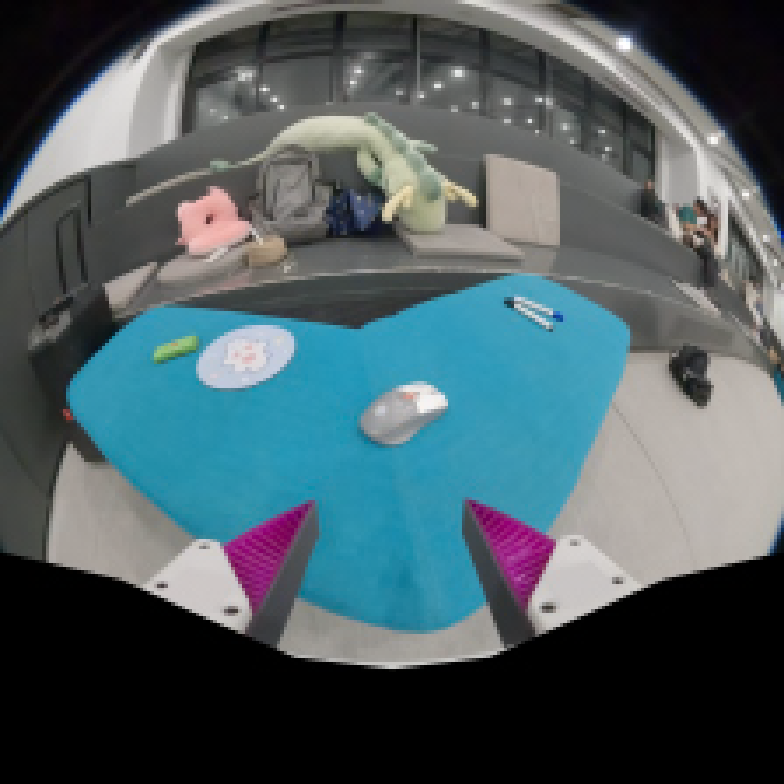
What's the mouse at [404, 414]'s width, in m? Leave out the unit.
0.059
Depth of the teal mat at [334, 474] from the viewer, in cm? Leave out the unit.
35.4
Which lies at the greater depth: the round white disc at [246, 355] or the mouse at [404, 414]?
round white disc
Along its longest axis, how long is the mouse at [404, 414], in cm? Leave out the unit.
11.2
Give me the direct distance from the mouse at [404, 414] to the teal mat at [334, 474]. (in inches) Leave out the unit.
4.5
